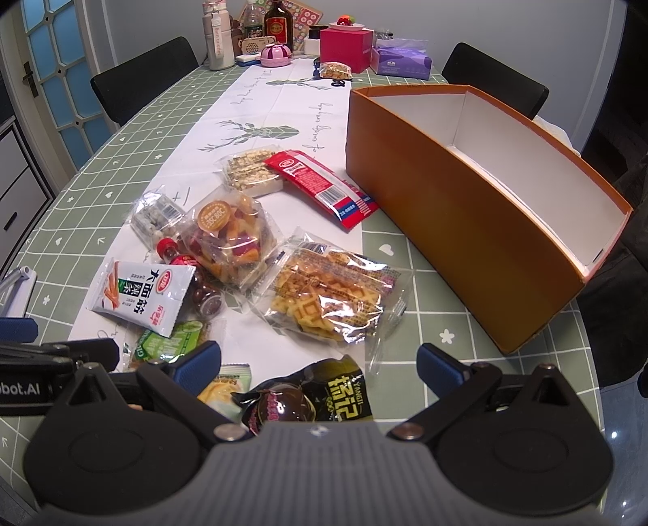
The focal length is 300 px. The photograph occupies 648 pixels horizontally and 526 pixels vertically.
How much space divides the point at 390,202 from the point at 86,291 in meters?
0.35

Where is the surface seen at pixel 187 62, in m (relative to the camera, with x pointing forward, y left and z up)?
(0.749, 0.437, 0.691)

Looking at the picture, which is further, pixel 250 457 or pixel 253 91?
pixel 253 91

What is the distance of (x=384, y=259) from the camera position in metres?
0.29

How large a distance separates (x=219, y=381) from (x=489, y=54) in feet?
4.11

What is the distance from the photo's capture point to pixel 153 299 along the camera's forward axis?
225mm

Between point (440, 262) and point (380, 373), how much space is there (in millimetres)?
120

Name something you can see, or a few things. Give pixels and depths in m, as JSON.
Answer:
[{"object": "red-capped bottle", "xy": [206, 297], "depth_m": 0.236}, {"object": "purple tissue pack", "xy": [400, 60], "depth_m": 0.628}, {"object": "silver packet", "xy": [141, 295], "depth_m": 0.230}, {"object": "waffle pack", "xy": [328, 295], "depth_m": 0.232}, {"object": "pink box", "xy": [344, 42], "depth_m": 0.610}, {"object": "orange box", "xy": [457, 218], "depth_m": 0.229}]

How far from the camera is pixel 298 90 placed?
1.889ft

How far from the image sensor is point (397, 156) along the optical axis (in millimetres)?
268

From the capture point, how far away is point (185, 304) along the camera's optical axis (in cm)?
24.1

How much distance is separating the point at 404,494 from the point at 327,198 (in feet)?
1.00

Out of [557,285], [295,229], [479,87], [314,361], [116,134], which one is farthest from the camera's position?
[479,87]

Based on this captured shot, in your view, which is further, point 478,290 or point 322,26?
point 322,26

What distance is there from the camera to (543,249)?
160 millimetres

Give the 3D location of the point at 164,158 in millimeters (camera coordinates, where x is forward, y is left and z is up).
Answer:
(412, 248, 180)

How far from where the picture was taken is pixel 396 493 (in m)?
0.04

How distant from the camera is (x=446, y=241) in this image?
252mm
